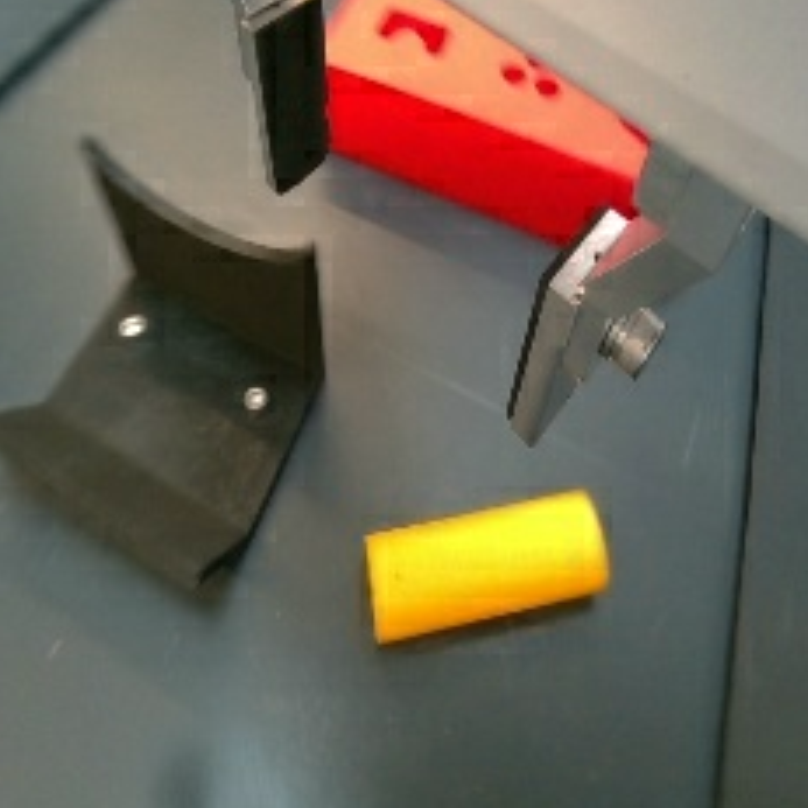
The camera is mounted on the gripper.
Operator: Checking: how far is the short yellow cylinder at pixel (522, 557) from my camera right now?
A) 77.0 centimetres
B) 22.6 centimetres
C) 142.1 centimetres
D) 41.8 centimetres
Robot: B) 22.6 centimetres
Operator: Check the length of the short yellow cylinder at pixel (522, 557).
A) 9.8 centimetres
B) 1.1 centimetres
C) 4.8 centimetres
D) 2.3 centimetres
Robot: A) 9.8 centimetres
